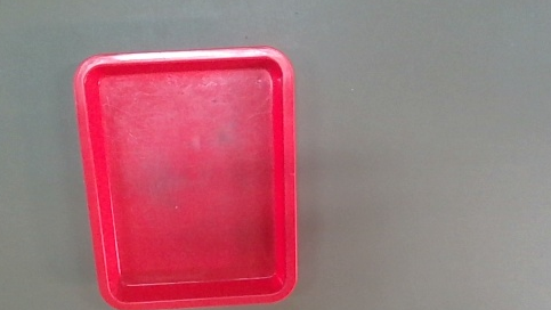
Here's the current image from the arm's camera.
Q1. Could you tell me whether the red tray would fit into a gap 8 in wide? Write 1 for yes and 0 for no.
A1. 0

